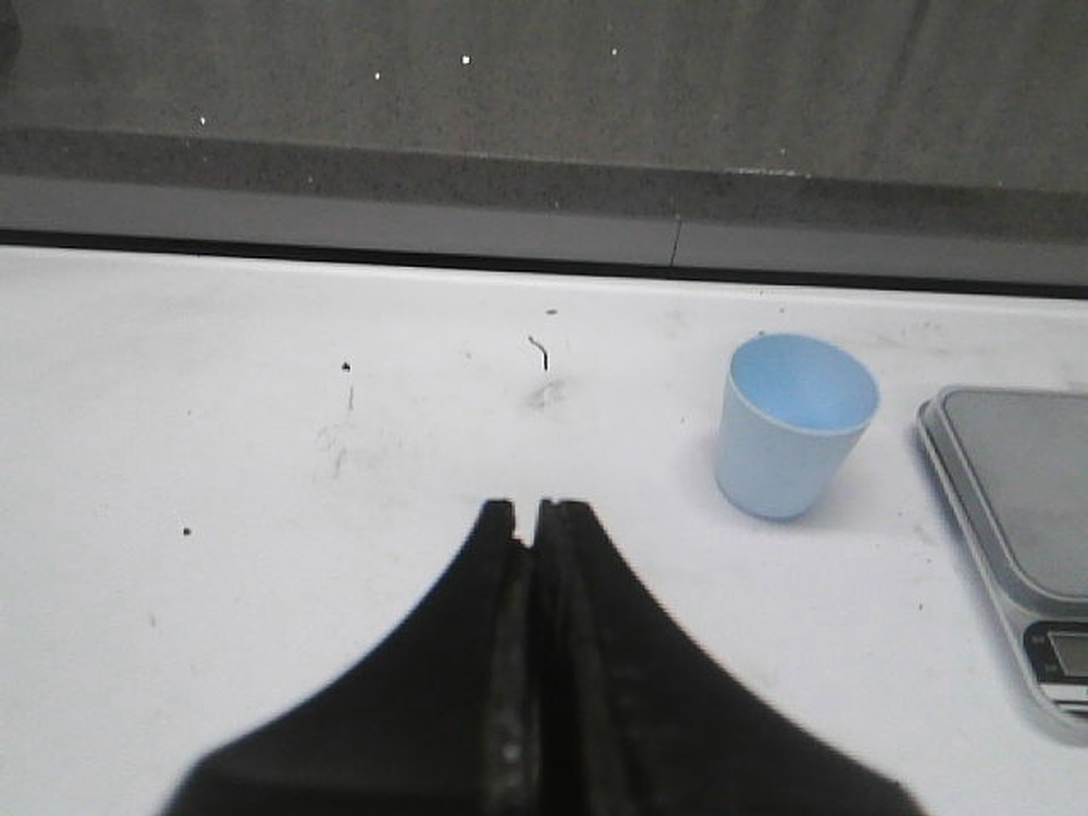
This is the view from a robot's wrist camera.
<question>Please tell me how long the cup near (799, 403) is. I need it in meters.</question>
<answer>about 0.100 m</answer>
